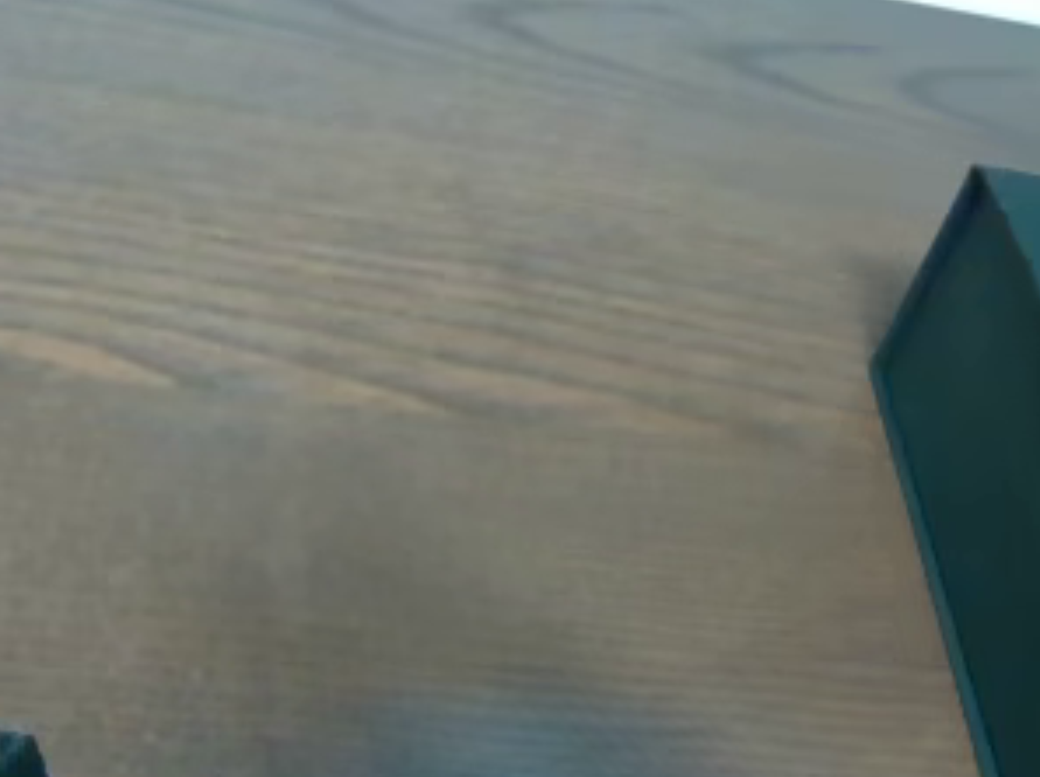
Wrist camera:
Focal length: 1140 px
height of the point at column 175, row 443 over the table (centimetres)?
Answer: 0.0 cm
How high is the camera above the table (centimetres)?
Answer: 23.2 cm
